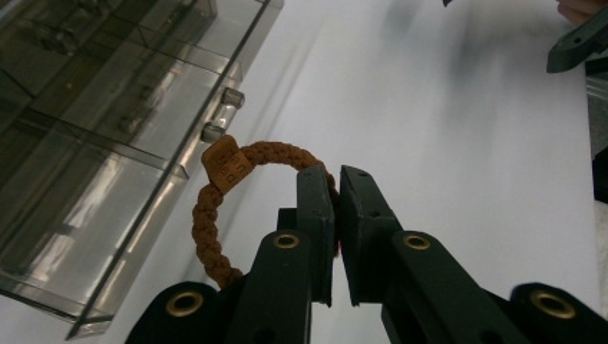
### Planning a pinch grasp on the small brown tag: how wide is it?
roughly 0.5 inches

